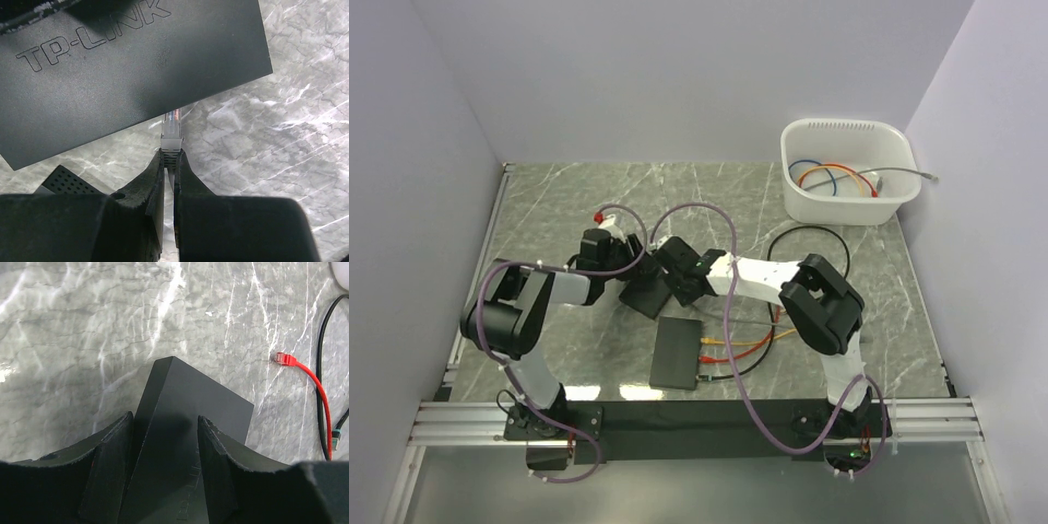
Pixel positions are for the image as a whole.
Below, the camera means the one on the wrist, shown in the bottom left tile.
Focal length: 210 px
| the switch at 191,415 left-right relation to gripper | Right. |
